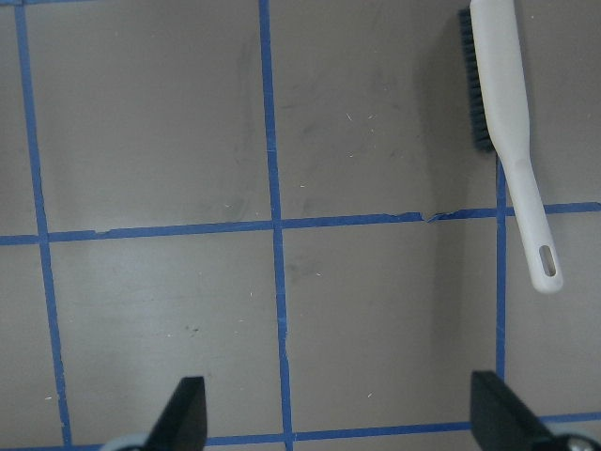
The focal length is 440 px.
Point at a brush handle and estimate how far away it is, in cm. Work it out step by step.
Position in the image: (546, 274)
Opposite edges: (518, 160), (550, 293)
Apparent size = √((550 - 518)² + (293 - 160)²) = 137 px
True size ≈ 12.2 cm
Distance = focal length · true size / apparent size = 440 · 12.2 / 137 = 39.2 cm
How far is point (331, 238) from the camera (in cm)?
46.0
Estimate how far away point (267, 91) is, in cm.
44.1
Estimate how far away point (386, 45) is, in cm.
43.7
